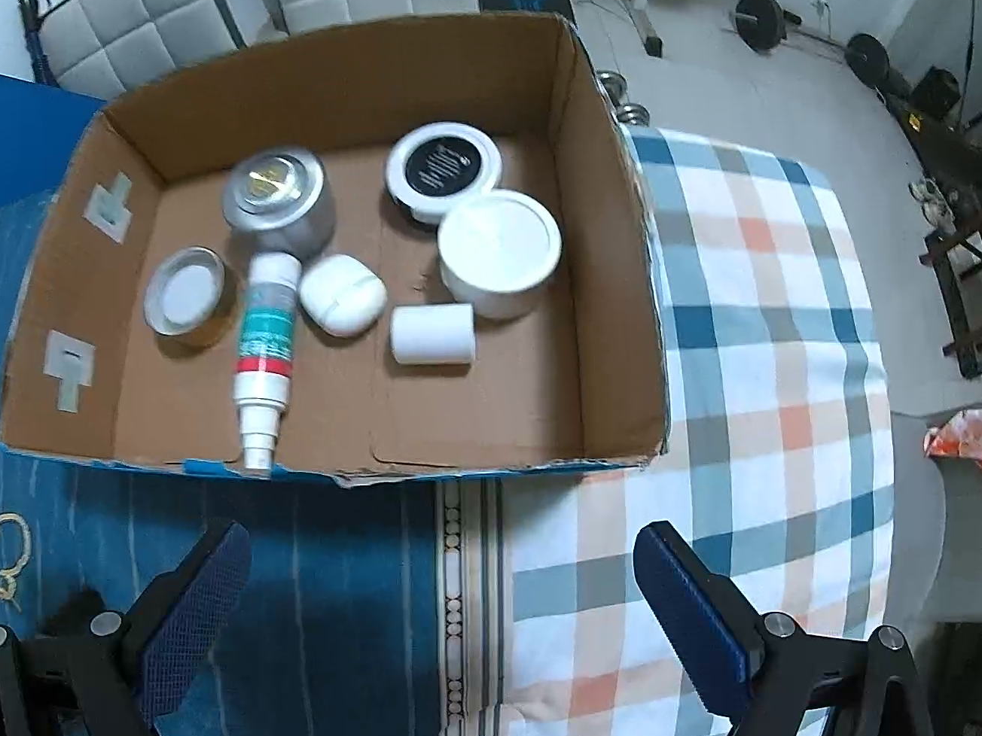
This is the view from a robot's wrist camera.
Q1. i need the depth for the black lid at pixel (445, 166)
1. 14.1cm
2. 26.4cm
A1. 2

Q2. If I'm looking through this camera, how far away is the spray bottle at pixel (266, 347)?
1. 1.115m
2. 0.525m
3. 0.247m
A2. 3

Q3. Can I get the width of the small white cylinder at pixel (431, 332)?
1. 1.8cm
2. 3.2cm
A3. 2

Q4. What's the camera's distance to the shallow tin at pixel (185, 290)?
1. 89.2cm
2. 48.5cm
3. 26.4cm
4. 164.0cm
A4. 3

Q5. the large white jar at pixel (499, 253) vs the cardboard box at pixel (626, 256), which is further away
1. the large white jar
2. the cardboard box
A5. 1

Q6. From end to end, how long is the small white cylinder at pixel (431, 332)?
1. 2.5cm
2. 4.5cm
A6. 2

